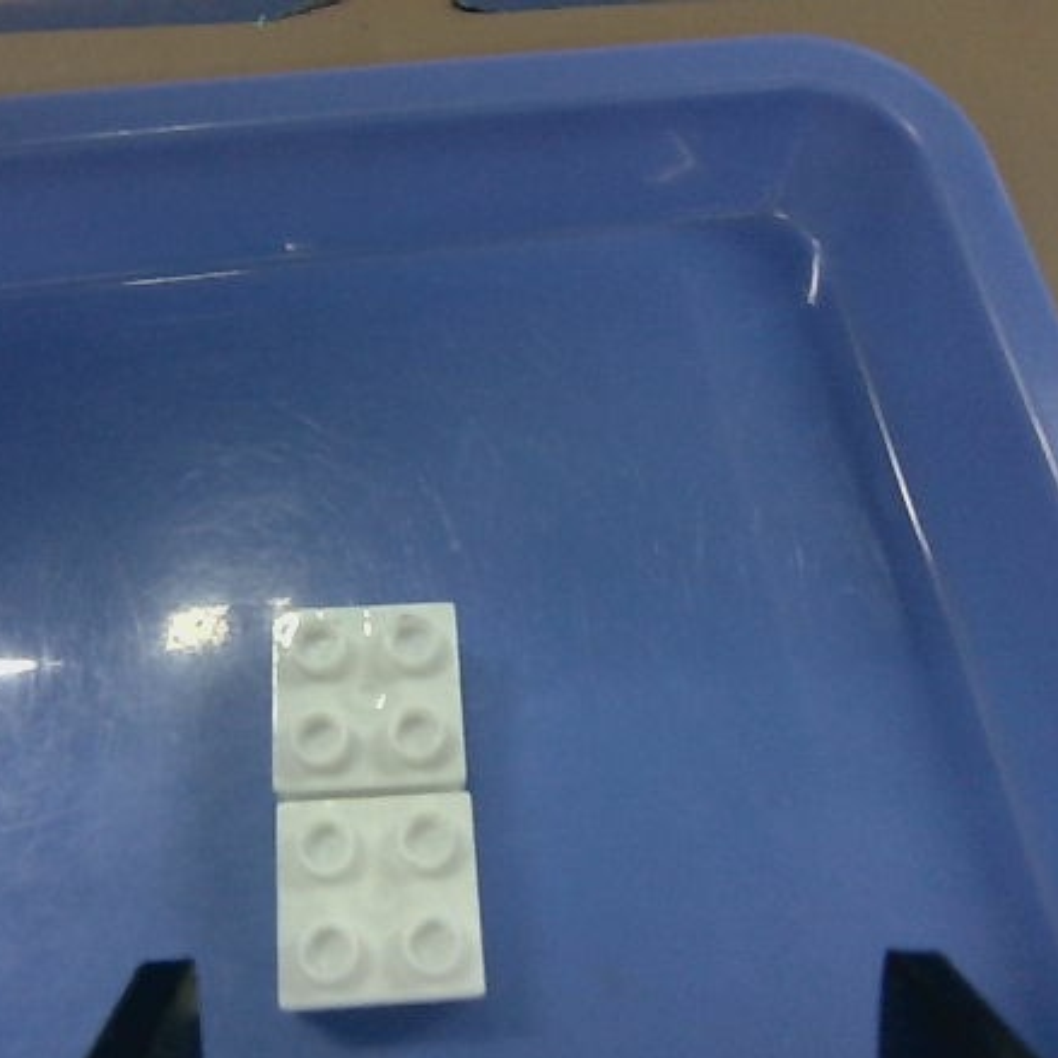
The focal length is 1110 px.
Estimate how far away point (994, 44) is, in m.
0.282
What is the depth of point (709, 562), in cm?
22.2
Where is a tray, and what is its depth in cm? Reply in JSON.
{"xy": [647, 355], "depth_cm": 23.9}
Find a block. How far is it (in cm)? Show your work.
Pixel: (379, 873)
Edge pixels: (369, 798), (383, 1002)
Span in the image = sqrt((383 - 369)^2 + (1002 - 798)^2) = 204 px
Physical span ≈ 3.1 cm
Distance = focal length * physical span / span in the image = 1110 * 3.1 / 204 = 16.9 cm
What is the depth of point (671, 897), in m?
0.198
